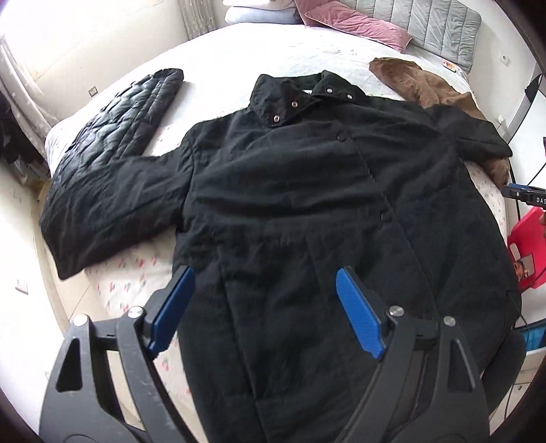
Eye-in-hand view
Determine whether the large black coat at pixel 306,204 is positioned at a distance of less than 18 inches from the camera. Return JSON.
Answer: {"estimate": true}
What is the distance between the shiny black quilted jacket at pixel 115,119 and pixel 379,127, measured point to point, in inches? Return JSON.
Answer: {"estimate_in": 26.2}
Could you estimate how far the shiny black quilted jacket at pixel 115,119 is from the camera, in inches? Return JSON.
Answer: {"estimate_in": 17.1}
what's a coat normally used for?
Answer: it's worn over other clothes to keep you warm.
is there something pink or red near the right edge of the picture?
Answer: yes, there's a pinkish-red object by the right edge.
Which lies at the greater depth: pixel 231,101 or pixel 194,242? Return JSON.
Answer: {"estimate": "pixel 231,101"}
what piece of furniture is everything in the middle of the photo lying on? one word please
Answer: bed
